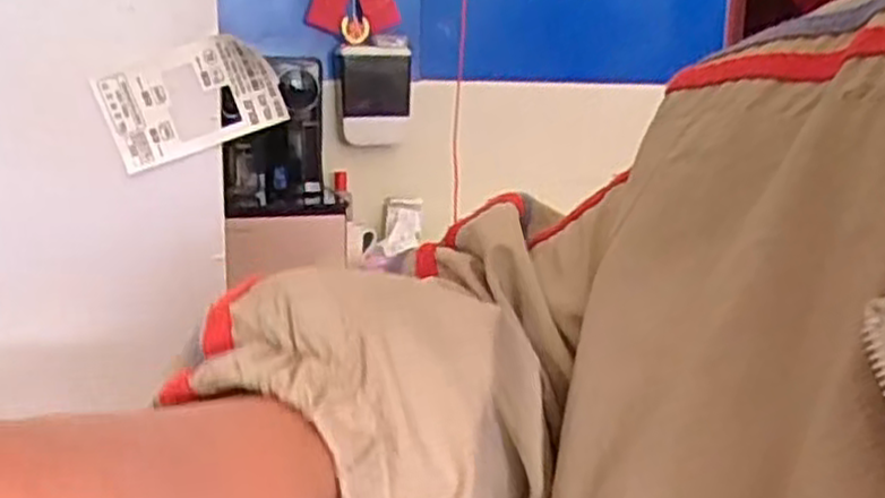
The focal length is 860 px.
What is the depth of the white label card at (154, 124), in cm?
38.4
